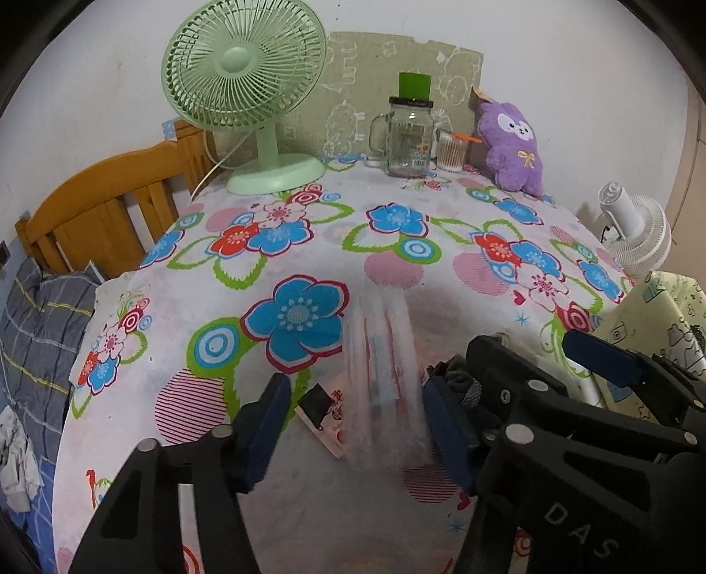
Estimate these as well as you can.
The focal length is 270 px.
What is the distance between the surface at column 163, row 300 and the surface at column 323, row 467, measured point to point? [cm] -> approximately 20.8cm
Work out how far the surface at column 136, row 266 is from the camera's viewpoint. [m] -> approximately 0.583m
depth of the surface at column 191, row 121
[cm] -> approximately 24.6cm
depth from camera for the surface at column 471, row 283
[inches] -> approximately 9.0in
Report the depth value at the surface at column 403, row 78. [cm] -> approximately 30.0cm
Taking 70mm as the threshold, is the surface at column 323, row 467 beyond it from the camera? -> yep
